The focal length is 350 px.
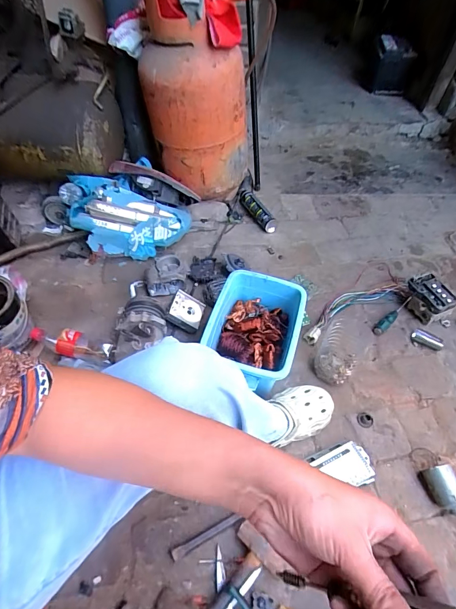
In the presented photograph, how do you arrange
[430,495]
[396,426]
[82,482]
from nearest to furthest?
[82,482], [430,495], [396,426]

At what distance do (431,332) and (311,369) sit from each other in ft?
1.144

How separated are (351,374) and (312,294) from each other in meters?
0.267

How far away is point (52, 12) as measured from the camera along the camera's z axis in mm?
1072

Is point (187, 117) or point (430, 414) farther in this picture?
point (187, 117)

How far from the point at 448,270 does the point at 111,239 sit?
1.040 meters

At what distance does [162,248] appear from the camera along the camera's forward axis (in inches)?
44.41

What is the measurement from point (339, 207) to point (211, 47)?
65.0 cm

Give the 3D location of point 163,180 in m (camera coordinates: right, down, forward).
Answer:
(-0.196, -0.380, 1.069)

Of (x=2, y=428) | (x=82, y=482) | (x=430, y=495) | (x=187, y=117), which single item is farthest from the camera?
(x=187, y=117)

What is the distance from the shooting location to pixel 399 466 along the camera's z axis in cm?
75.3

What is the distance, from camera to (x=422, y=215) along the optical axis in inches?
48.28

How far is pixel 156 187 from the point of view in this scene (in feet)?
3.529

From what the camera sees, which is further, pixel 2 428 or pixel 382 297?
pixel 382 297

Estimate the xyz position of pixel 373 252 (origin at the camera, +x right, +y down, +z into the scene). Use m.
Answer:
(0.473, -0.170, 1.134)

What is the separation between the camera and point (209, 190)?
118.4cm

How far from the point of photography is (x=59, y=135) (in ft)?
3.250

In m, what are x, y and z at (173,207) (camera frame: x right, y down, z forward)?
(-0.174, -0.307, 1.111)

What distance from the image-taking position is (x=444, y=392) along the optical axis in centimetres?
84.7

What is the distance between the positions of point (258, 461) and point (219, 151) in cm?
100.4

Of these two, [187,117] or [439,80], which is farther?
[439,80]

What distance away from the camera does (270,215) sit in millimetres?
1185

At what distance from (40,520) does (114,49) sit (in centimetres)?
120.8
